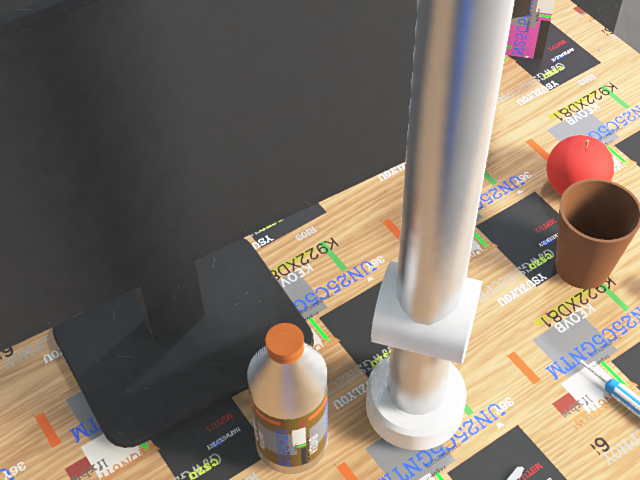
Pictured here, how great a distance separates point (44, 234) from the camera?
801 millimetres

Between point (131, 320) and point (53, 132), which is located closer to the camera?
point (53, 132)

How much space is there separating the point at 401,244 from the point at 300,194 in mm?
214

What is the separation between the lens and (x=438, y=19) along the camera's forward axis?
1.835 ft

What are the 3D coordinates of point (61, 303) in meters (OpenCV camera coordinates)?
(-0.218, 0.054, 0.871)

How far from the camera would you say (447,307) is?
78.8 cm

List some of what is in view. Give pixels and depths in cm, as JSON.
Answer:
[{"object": "bottle", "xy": [289, 401], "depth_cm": 82.7}]

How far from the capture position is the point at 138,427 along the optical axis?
3.101 feet

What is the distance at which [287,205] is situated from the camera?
3.103 ft

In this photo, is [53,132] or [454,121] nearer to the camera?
[454,121]

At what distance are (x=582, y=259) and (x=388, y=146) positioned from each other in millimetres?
221

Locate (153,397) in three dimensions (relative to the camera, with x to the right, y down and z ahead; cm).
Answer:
(-15.5, 14.7, 96.4)

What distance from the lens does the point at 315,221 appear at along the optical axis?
1103 mm

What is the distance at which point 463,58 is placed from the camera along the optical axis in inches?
22.59

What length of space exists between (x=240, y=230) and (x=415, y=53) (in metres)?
0.372

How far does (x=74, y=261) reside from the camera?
842mm

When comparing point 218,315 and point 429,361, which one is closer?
point 429,361

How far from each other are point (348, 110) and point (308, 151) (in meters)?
0.050
